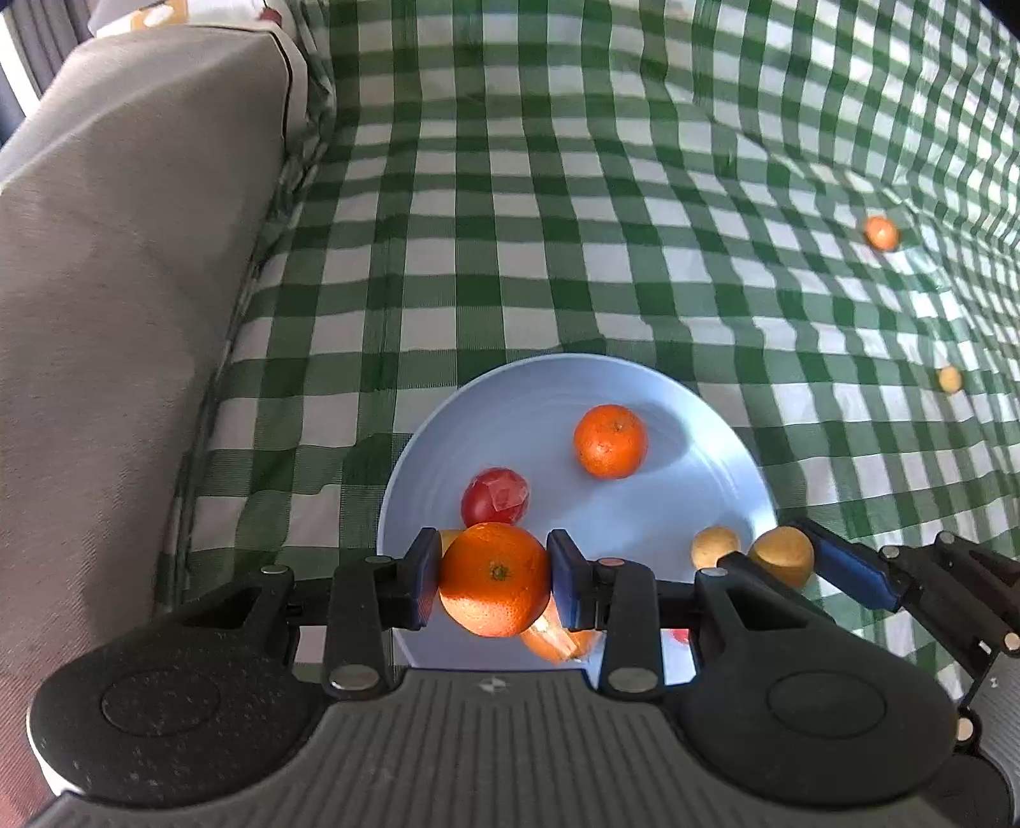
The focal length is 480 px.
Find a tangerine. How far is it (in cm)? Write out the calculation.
Position in the image: (611, 441)
Opposite edges: (572, 442), (648, 442)
Span in the image = 648 - 572 = 76 px
Actual span ≈ 3.8 cm
Distance from the camera = focal length × actual span / span in the image = 480 × 3.8 / 76 = 24.0 cm
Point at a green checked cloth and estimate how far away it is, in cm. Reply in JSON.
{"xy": [574, 223], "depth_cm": 32.4}
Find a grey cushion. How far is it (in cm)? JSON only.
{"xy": [128, 255], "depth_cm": 15.8}
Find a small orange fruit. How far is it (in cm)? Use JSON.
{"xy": [881, 233], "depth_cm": 34.6}
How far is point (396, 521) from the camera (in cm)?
20.3
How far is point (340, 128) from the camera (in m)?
0.36
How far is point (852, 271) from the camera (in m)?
0.34
